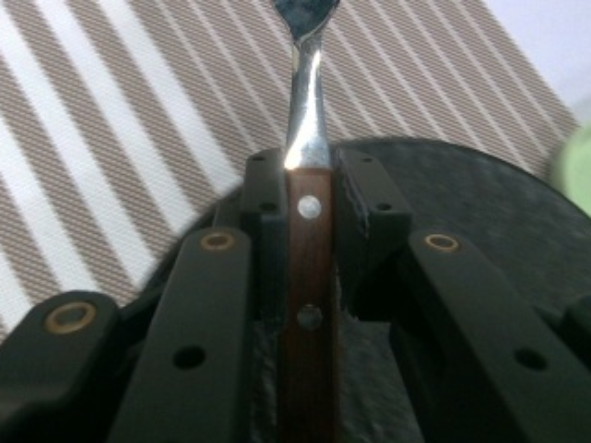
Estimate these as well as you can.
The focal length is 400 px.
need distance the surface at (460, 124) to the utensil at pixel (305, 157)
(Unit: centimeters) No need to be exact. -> 11
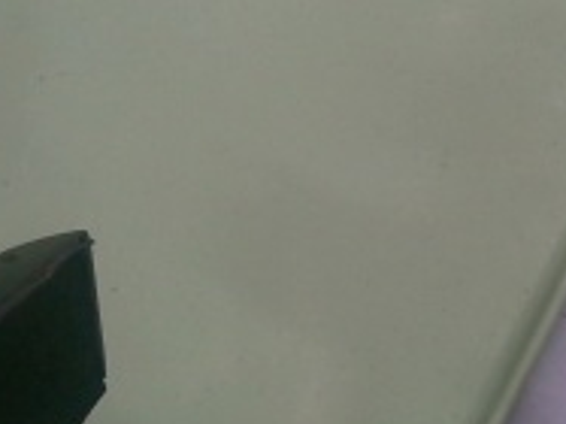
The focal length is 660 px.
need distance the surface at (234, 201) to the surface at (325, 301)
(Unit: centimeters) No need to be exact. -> 4
